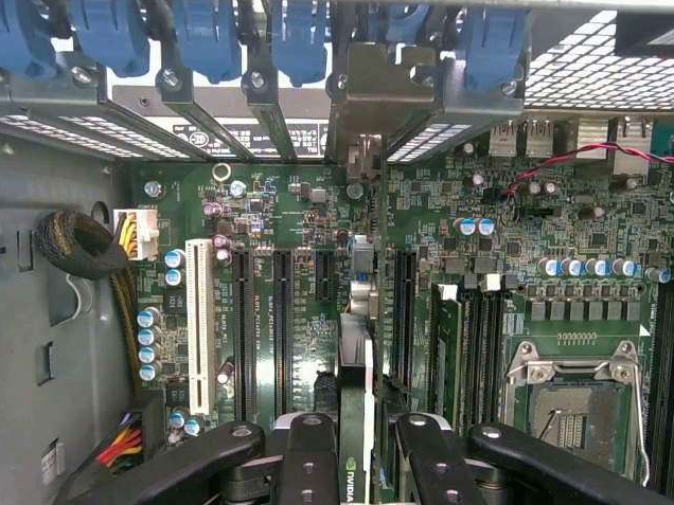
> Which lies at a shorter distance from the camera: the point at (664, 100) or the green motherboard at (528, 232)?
the point at (664, 100)
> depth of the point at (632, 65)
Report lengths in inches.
~4.9 inches
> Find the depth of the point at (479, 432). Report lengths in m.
~0.099 metres
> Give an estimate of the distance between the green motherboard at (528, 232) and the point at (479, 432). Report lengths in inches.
~5.7 inches
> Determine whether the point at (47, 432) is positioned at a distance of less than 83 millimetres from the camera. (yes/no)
no
